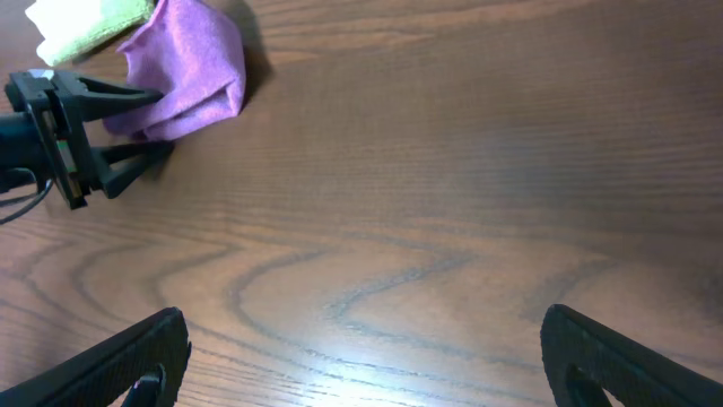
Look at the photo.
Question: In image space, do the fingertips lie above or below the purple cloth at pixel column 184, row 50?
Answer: below

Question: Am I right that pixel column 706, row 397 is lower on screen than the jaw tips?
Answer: yes

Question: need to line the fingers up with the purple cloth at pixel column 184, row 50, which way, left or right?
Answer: left

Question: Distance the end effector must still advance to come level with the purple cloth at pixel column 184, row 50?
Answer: approx. 28.6 centimeters

